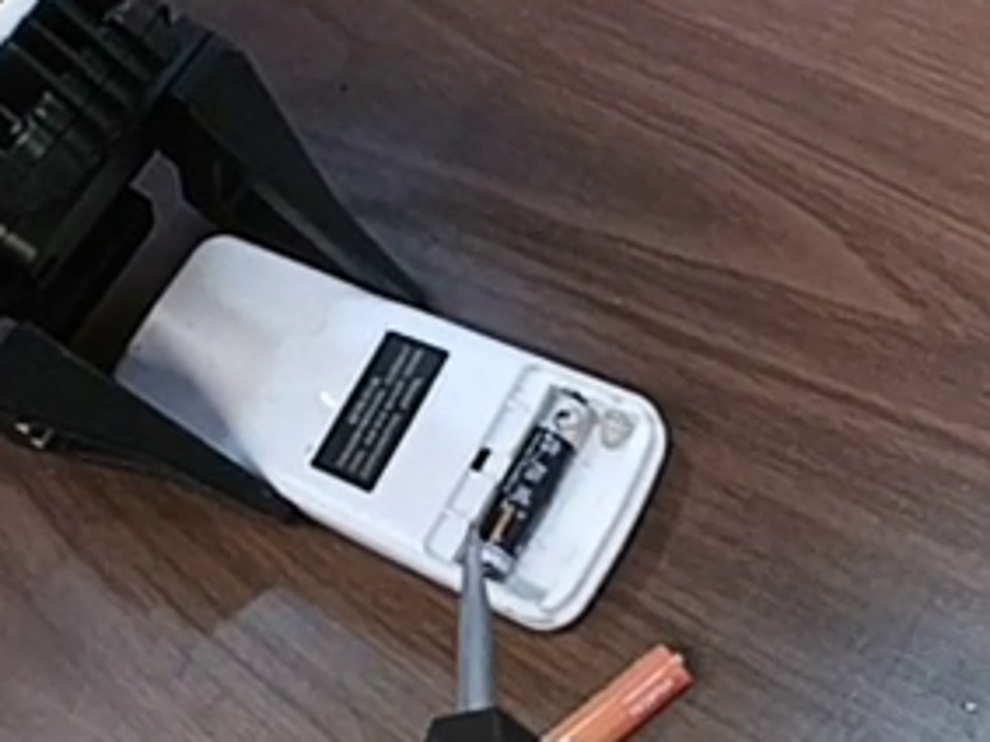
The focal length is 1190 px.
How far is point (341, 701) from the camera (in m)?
0.245
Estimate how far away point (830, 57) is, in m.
0.310
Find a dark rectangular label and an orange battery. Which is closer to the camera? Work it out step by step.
Dark rectangular label: pixel (400, 376), depth ≈ 26.7 cm
Orange battery: pixel (655, 677), depth ≈ 22.4 cm
Depths: 22.4 < 26.7
Answer: orange battery
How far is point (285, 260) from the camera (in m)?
0.288
